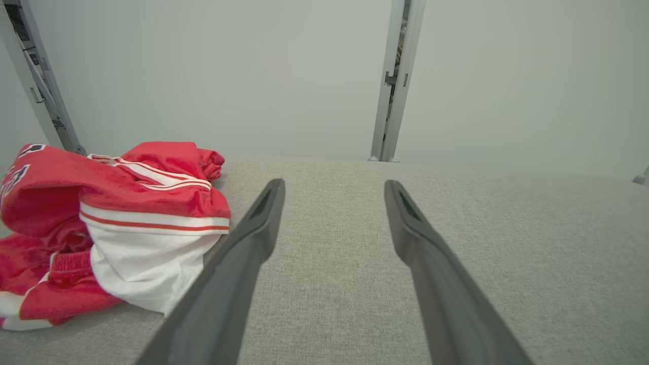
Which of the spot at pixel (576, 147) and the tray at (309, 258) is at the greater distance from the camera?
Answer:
Not in this picture.
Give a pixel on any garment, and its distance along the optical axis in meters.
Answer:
(111, 222), 0.182 meters
